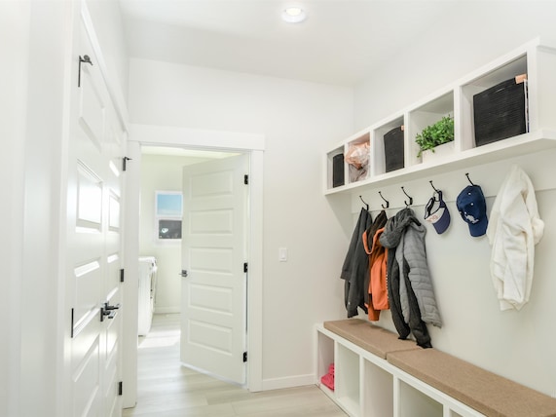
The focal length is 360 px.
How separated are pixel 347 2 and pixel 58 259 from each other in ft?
6.80

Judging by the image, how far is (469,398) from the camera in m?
1.60

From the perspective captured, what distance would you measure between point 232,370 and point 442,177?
2.32m

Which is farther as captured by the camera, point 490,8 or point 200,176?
point 200,176

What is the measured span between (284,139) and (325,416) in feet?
7.26

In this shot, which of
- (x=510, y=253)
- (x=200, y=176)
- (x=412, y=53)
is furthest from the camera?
(x=200, y=176)

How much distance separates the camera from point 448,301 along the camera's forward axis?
2209 millimetres

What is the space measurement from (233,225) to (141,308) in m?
2.26

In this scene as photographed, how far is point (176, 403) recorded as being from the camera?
2794mm

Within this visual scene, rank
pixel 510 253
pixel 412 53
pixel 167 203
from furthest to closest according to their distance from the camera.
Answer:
pixel 167 203
pixel 412 53
pixel 510 253

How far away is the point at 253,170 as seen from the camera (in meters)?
3.13

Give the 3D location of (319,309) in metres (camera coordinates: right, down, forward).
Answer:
(0.37, 0.90, 3.24)

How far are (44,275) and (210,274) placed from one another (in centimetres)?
248

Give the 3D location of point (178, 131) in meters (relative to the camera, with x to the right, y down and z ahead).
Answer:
(-0.80, -0.63, 2.97)

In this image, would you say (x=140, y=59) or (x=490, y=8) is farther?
(x=140, y=59)

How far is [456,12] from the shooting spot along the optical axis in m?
2.22

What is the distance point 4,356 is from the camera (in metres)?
0.74

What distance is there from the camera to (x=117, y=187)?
2341mm

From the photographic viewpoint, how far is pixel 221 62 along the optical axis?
298 cm

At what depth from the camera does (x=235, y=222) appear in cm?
326

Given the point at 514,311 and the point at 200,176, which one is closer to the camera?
the point at 514,311

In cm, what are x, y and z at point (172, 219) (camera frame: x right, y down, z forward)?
(-173, 18, 606)

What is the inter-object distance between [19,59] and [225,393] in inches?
112
